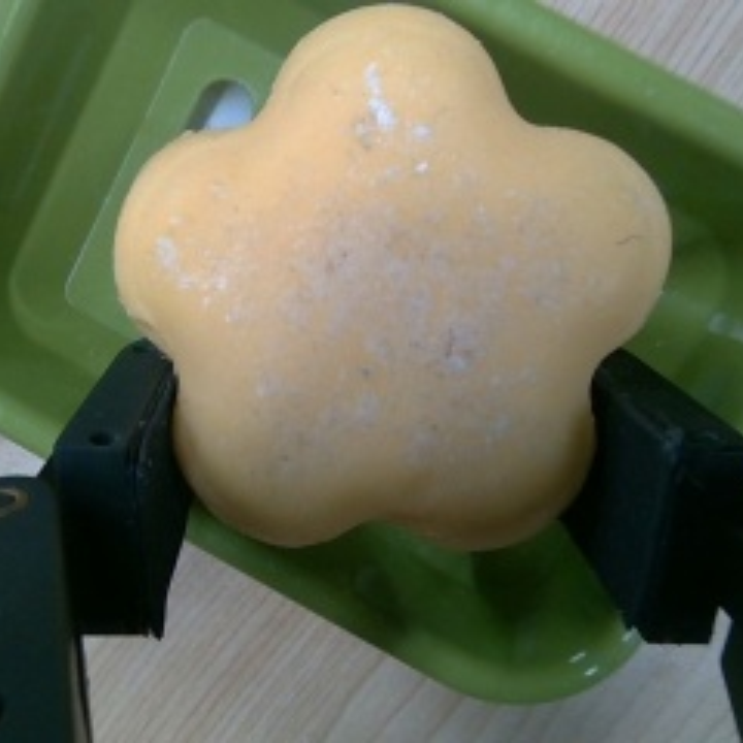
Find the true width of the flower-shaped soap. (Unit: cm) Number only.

6.5

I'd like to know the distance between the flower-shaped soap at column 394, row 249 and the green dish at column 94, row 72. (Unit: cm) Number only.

7.4

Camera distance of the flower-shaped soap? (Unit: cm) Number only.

7.4

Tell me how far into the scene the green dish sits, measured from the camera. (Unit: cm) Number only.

11.7

